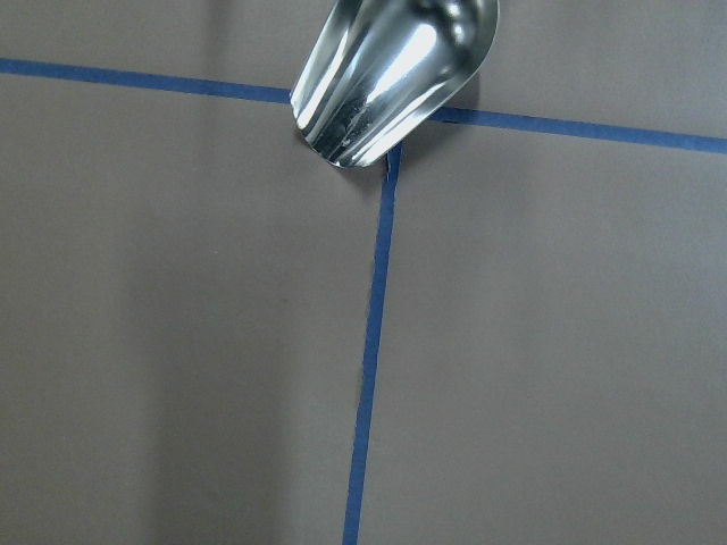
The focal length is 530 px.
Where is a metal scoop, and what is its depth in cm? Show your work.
Pixel: (390, 59)
Endpoints: (297, 83), (465, 83)
Size in pixels = 465 - 297 = 168 px
Actual size: about 10.8 cm
Depth = focal length * actual size / size in pixels = 530 * 10.8 / 168 = 34.1 cm
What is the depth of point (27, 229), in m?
0.36
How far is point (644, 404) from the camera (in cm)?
36.2
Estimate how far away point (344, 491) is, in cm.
36.1
